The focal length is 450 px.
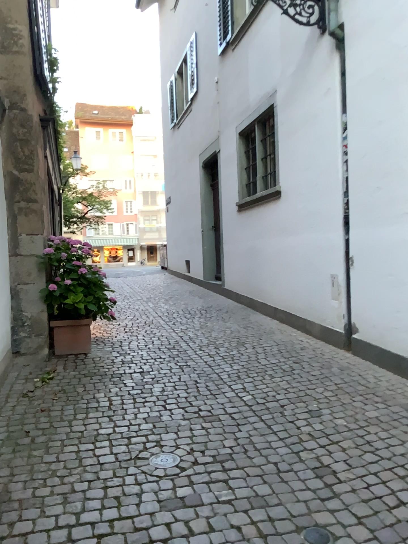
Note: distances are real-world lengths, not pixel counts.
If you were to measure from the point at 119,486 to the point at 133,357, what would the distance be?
2463 millimetres

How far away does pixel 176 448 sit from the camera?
9.26 feet

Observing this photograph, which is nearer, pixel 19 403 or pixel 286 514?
pixel 286 514

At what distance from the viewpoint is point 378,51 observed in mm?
3959

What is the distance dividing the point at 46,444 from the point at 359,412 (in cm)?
215

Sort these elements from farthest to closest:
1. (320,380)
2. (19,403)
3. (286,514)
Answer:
(320,380), (19,403), (286,514)

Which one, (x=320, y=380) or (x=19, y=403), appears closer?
(x=19, y=403)

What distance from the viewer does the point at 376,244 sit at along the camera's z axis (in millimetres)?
4258

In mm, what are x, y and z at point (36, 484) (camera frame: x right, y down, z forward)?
(-892, 1167, 2410)

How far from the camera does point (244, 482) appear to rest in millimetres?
2434

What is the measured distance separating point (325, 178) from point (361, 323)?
1566 millimetres

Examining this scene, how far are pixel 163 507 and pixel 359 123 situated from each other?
142 inches

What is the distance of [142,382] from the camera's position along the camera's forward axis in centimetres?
403

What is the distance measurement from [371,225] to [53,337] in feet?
11.4

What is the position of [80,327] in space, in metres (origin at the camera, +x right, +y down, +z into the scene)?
(-1.31, 0.65, 4.81)

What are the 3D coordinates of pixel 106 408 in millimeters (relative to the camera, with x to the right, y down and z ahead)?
(-741, 1085, 3449)

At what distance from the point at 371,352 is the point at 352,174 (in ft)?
5.67

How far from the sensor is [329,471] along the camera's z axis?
2527 millimetres

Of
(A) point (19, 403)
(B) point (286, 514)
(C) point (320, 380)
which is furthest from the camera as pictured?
(C) point (320, 380)

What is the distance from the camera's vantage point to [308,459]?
105 inches

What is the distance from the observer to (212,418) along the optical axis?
3275mm

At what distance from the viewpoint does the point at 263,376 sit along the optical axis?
4.15 m
